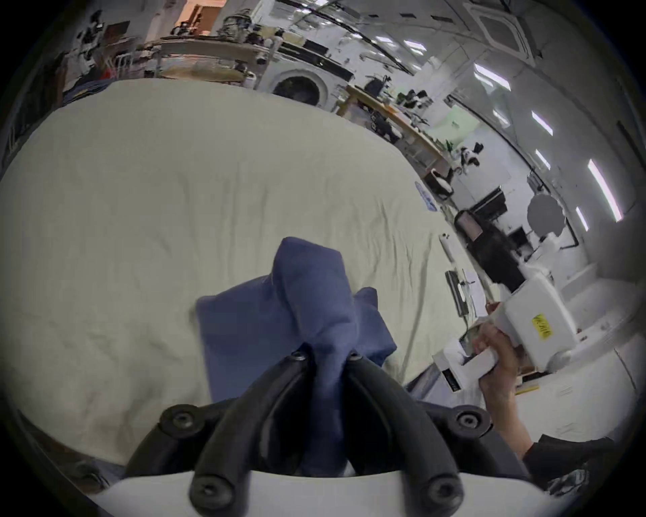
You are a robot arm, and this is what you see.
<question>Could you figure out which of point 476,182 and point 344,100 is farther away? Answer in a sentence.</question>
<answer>Ranking point 476,182 and point 344,100 by depth, the farther comes out as point 476,182.</answer>
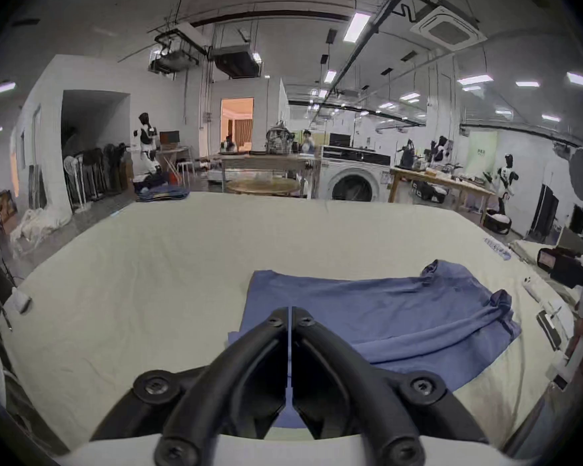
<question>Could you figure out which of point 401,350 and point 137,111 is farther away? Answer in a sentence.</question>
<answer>Ranking point 401,350 and point 137,111 by depth, the farther comes out as point 137,111.</answer>
